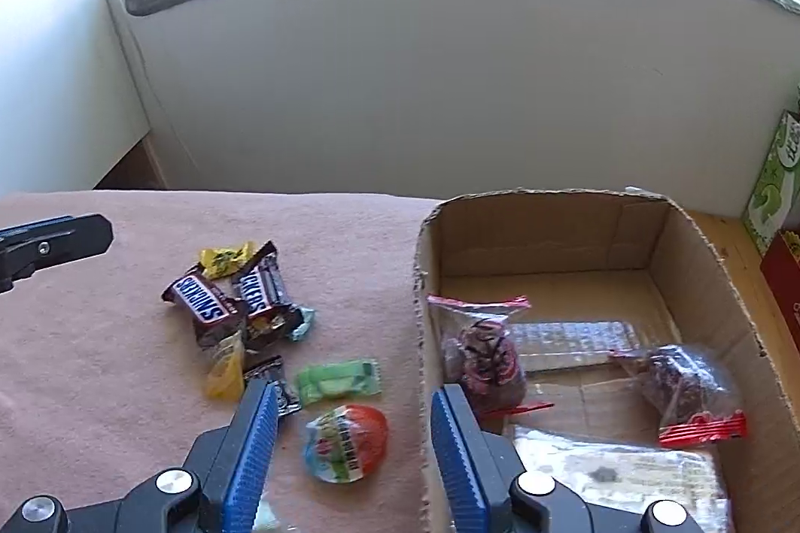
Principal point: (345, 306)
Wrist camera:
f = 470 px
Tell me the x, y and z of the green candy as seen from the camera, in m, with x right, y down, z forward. (-0.006, 0.057, 0.255)
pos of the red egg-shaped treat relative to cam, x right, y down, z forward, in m (-0.001, 0.081, 0.217)
